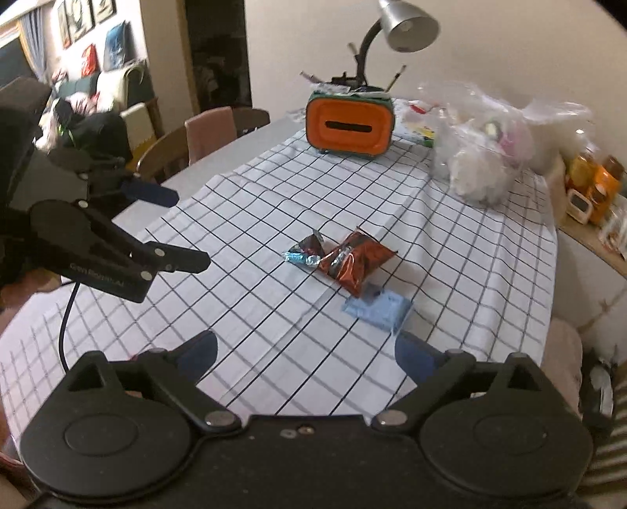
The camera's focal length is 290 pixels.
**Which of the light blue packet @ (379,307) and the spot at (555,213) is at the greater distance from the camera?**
the spot at (555,213)

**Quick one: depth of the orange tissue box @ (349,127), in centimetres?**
approximately 56.8 centimetres

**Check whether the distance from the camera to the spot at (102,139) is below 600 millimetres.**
nope

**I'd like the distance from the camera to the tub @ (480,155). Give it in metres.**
approximately 0.452 metres

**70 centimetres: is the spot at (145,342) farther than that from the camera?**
nope

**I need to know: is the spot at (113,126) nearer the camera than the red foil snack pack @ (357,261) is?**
nope

